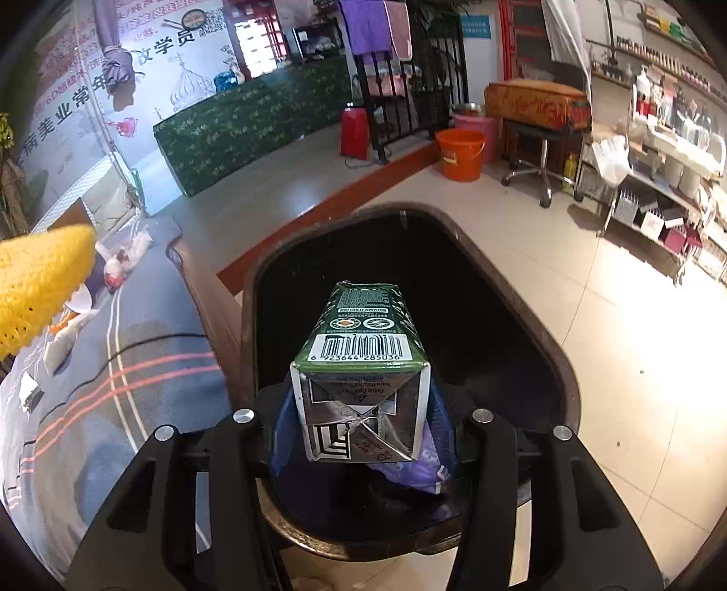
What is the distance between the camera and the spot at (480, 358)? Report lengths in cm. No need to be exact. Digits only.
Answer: 25
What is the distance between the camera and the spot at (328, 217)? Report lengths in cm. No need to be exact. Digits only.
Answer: 135
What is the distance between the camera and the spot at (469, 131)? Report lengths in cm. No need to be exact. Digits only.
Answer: 142
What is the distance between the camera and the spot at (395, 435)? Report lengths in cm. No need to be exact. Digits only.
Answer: 9
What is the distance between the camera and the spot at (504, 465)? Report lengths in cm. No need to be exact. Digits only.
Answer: 5
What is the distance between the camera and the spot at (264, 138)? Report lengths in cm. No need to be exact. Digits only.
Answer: 206
